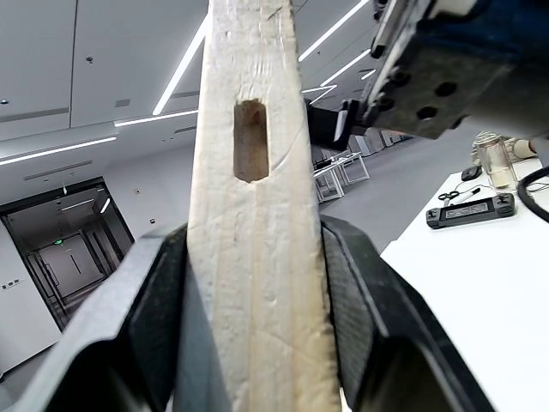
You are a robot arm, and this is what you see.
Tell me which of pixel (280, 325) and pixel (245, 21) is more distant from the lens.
pixel (245, 21)
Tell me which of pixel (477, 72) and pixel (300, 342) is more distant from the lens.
pixel (477, 72)
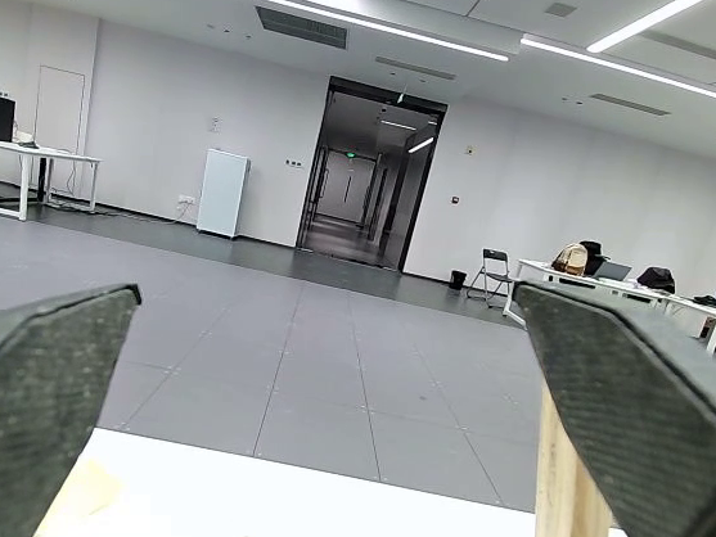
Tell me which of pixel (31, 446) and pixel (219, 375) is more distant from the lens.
pixel (219, 375)
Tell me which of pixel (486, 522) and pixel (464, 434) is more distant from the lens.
pixel (464, 434)
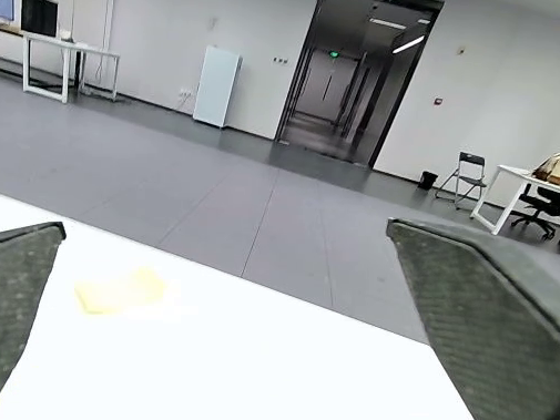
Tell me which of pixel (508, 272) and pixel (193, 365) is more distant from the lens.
pixel (193, 365)
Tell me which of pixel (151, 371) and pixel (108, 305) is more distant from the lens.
pixel (108, 305)
